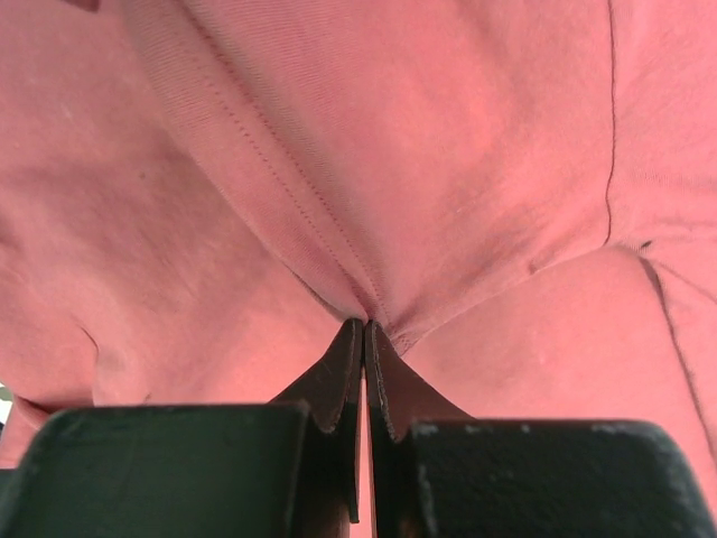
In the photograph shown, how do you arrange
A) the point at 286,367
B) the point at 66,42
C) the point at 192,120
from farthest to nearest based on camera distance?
1. the point at 286,367
2. the point at 66,42
3. the point at 192,120

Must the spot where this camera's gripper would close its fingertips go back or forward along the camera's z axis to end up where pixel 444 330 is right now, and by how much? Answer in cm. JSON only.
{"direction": "forward", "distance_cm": 5.7}

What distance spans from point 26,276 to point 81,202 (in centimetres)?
4.6

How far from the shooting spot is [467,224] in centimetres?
15.9

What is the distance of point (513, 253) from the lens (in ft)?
0.531

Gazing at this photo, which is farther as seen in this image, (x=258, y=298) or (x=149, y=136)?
(x=258, y=298)

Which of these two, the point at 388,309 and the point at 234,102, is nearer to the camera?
the point at 234,102

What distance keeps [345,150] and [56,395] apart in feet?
0.590

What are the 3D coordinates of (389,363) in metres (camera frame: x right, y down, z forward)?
(0.005, 0.020, 0.102)

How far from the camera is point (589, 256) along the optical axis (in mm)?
188

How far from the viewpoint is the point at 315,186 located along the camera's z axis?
0.465ft

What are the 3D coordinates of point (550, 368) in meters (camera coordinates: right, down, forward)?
(0.090, 0.045, 0.217)

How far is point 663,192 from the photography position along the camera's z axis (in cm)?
16.6

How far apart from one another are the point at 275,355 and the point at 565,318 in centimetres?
13.9

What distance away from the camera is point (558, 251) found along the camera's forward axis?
0.541 ft

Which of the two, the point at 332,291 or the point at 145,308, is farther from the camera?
the point at 145,308

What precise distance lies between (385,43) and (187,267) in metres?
0.115

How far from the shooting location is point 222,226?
17.8 centimetres

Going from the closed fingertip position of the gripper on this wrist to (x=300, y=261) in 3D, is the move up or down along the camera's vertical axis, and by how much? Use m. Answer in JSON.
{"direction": "up", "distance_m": 0.023}

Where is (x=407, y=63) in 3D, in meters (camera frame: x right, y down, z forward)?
(0.013, -0.068, 0.140)

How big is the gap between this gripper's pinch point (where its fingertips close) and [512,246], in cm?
6.3

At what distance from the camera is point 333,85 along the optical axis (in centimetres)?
13.3

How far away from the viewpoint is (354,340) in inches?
4.70

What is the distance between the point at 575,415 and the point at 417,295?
0.416 feet

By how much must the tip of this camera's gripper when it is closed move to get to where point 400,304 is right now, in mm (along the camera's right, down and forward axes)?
(13, -8, 7)

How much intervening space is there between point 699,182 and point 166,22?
0.628ft

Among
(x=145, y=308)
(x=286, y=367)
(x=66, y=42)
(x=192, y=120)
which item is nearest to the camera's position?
(x=192, y=120)
